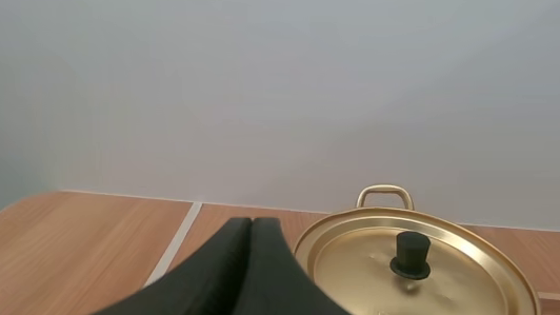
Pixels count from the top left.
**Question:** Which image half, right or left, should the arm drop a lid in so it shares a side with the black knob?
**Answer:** Right.

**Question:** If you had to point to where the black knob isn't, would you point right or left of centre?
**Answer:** Left.

